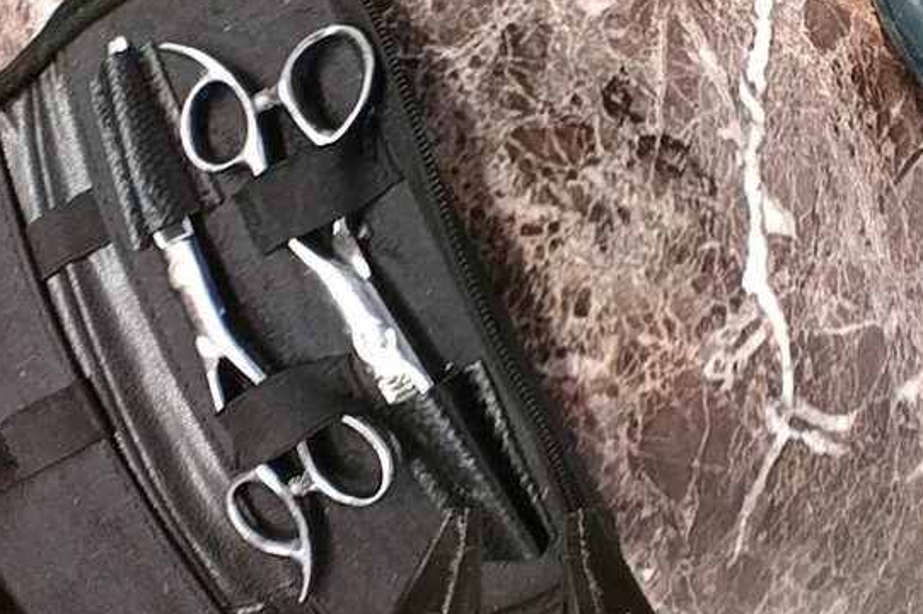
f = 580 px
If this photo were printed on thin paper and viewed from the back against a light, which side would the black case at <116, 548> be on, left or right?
right
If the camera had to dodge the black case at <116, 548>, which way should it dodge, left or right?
right
